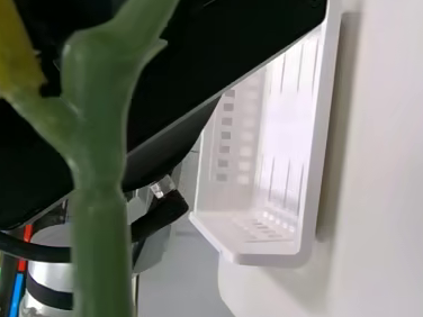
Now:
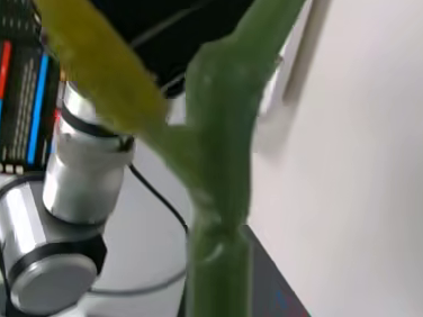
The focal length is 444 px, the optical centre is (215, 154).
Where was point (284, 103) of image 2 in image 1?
[317, 240]
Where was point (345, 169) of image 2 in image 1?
[413, 315]
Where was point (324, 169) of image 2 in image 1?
out of view
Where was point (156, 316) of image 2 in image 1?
out of view
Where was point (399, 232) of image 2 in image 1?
out of view
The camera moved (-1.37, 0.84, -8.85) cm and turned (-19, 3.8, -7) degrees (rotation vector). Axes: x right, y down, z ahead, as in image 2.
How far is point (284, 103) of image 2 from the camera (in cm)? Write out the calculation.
In image 1: (317, 240)
Lens distortion: small
Corrected for the turn = (317, 240) rotated by (19, -3.8, 7) degrees = (283, 101)
Shift in y = 101 − 103 = -2 px, too small to triangulate
Depth by eye ≈ 68.9 cm
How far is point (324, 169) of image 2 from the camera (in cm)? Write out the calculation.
In image 1: out of view, so can't triangulate
Depth by eye ≈ 57.8 cm
